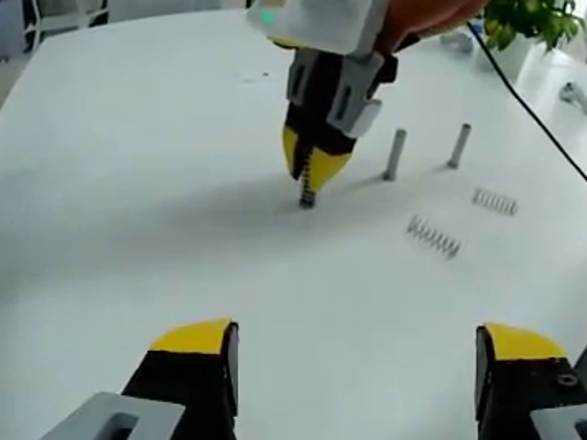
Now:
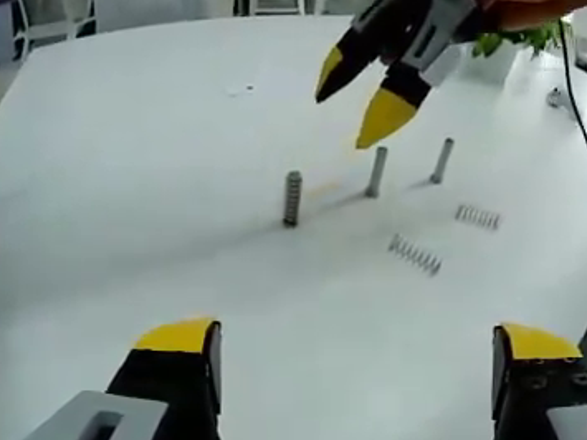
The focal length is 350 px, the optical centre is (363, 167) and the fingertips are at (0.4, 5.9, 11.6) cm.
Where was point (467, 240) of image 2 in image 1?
[484, 225]
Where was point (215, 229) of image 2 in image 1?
[229, 212]
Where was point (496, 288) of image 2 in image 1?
[514, 274]
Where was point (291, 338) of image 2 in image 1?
[307, 321]
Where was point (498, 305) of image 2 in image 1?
[514, 291]
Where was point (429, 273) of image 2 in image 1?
[446, 256]
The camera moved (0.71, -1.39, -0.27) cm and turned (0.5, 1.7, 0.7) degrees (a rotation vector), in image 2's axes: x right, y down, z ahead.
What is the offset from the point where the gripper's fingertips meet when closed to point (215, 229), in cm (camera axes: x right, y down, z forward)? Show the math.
Same point in image 1: (229, 212)
Lens distortion: too large to triangulate
Depth by eye ≈ 30.3 cm
Right of the camera ≈ -13.8 cm
Down from the camera ≈ 5.8 cm
Offset = (right, down, depth) − fingertips = (-13.8, 5.8, 30.3) − (0.4, 5.9, 11.6) = (-14.2, -0.1, 18.7) cm
Would the fingertips close on that exact spot? no
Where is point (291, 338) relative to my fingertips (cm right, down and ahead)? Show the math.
Same point in image 1: (307, 321)
Lens distortion: too large to triangulate
Depth by eye ≈ 23.1 cm
Right of the camera ≈ -5.2 cm
Down from the camera ≈ 12.5 cm
Offset = (right, down, depth) − fingertips = (-5.2, 12.5, 23.1) − (0.4, 5.9, 11.6) = (-5.6, 6.6, 11.5) cm
Would the fingertips close on that exact spot? no
